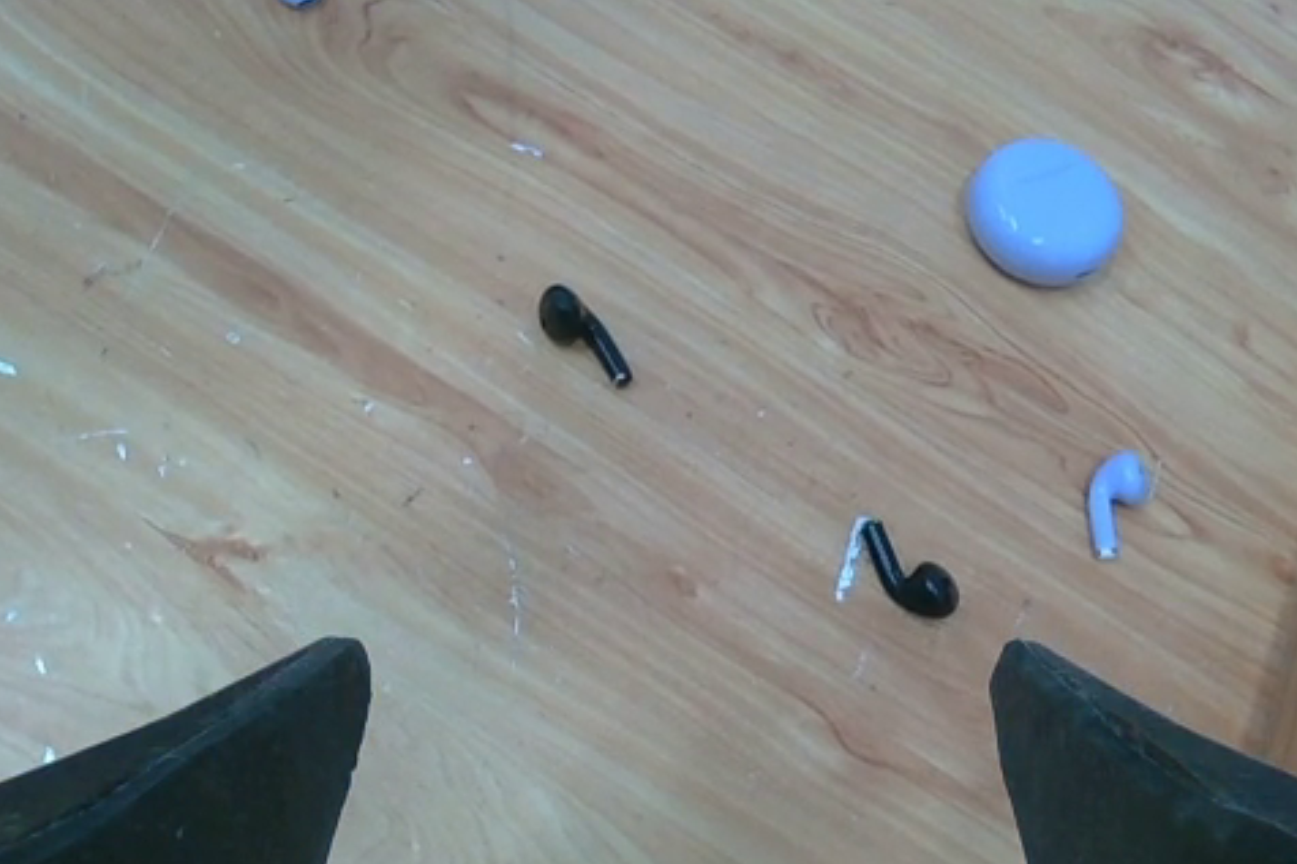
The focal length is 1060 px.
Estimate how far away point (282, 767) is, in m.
0.123
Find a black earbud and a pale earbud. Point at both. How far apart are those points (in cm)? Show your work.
Black earbud: at (562, 317), depth ≈ 28.7 cm
Pale earbud: at (1121, 481), depth ≈ 30.4 cm
Offset across the image ≈ 16.4 cm
Depth offset = 30.4 - 28.7 = 1.7 cm
Distance = sqrt(offset across the image^2 + depth offset^2) = sqrt(16.4^2 + 1.7^2) = 16.5 cm
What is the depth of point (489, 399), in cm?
28.3
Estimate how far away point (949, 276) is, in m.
0.332
